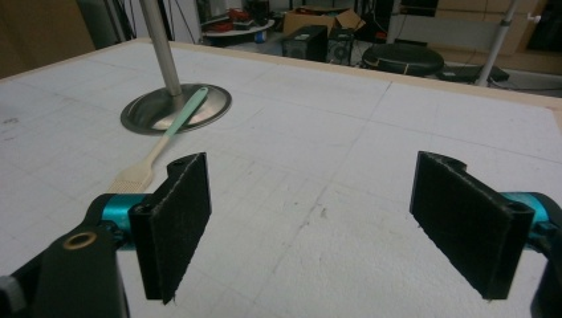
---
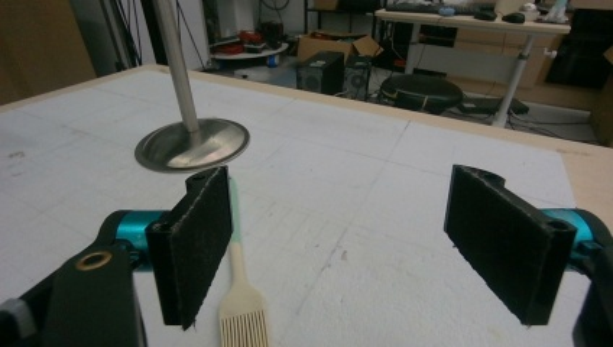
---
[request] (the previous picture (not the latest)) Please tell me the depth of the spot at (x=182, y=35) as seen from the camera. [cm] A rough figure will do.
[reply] I'd estimate 248 centimetres.
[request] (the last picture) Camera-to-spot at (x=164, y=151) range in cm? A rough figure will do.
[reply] The depth is 40 centimetres.
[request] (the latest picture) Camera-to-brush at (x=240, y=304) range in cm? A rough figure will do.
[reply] Roughly 23 centimetres.
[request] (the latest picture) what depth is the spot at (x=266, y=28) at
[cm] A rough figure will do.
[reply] Somewhere near 339 centimetres.
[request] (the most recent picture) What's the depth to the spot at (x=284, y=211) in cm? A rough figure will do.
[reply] Estimated at 31 centimetres.
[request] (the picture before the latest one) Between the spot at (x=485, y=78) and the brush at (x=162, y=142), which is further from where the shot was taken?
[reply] I'd go with the spot at (x=485, y=78).
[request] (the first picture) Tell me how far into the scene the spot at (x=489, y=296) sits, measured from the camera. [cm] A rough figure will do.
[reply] The depth is 7 centimetres.
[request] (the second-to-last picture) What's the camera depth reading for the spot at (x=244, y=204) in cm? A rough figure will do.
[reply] Its depth is about 25 centimetres.
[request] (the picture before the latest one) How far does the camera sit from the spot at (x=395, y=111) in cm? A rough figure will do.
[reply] Somewhere near 37 centimetres.
